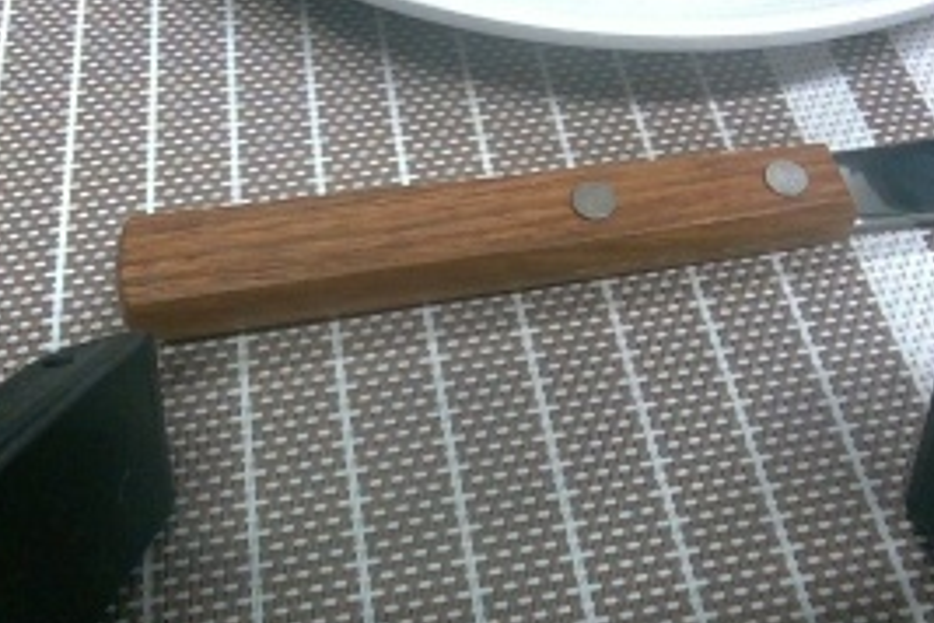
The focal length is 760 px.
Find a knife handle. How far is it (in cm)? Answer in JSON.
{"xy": [480, 232], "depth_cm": 10.0}
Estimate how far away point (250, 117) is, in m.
0.122
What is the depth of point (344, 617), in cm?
8.9
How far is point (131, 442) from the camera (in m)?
0.077
